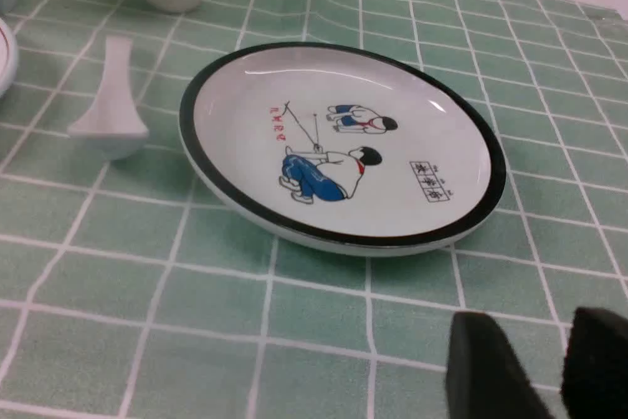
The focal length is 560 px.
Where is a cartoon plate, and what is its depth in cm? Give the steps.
Location: (339, 146)
Endpoints: (180, 109), (502, 190)
Apparent size = sqrt((502 - 180)^2 + (190 - 109)^2) = 332 px
True size ≈ 18.6 cm
Depth = focal length * true size / apparent size = 560 * 18.6 / 332 = 31.4 cm
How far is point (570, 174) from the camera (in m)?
0.378
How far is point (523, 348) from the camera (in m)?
0.268
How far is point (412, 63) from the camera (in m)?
0.447
